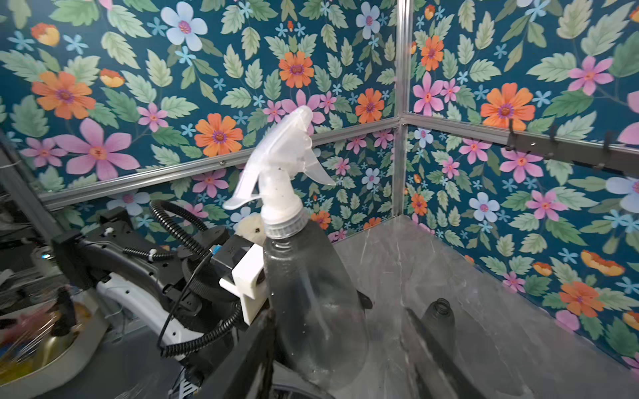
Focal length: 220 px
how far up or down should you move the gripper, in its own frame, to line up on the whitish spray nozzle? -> Up 0.045 m
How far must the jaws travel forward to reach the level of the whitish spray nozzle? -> Around 0.075 m
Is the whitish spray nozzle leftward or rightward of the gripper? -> Left
